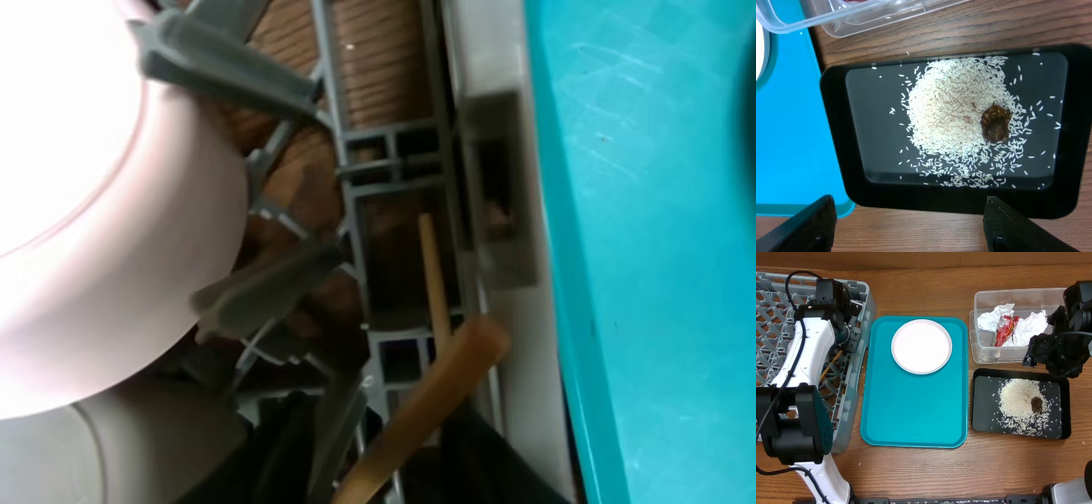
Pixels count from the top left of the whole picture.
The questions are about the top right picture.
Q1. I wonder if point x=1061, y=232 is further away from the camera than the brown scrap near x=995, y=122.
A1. Yes

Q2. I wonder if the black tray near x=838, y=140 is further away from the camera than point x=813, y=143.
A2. No

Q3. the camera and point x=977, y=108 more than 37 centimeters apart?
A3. No

